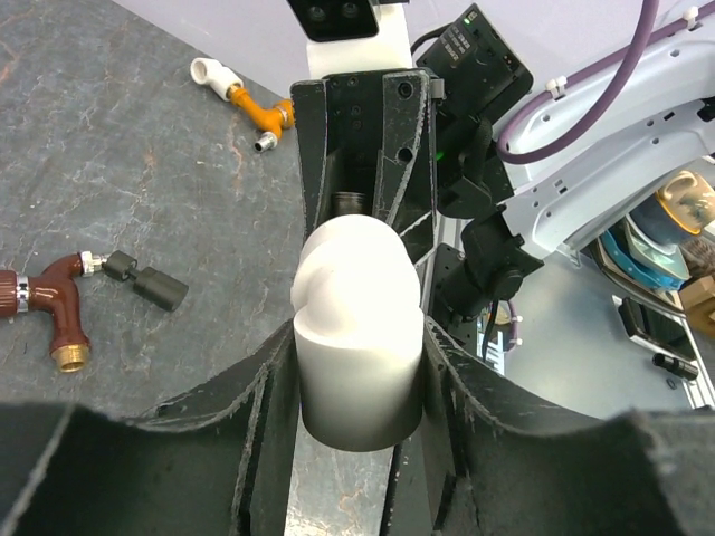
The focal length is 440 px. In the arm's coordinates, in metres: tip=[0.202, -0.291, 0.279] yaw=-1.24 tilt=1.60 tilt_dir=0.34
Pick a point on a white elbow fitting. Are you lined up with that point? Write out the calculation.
White elbow fitting: pixel (355, 285)
Spot straight below the gripper: (359, 324)
Error right in the picture ≈ -0.015 m
Error up in the picture ≈ -0.012 m, ignoring height (the point only appears above the landing spot because of the viewpoint)
Picture right, in the arm's axes = (cos(yaw), sin(yaw)) = (cos(-1.24), sin(-1.24)) = (0.325, -0.946)
Picture up, in the arm's axes = (-sin(yaw), cos(yaw)) = (0.946, 0.325)
Move = error right × picture right + error up × picture up = -0.015 × (0.325, -0.946) + (-0.012) × (0.946, 0.325) = (-0.016, 0.010) m
Goal = tip + move = (0.202, -0.291) + (-0.016, 0.010) = (0.186, -0.281) m
Length of the move = √((-0.016)² + 0.010²) = 0.019 m
Lined up (within 0.02 m)? 0.019 < 0.02, so yes
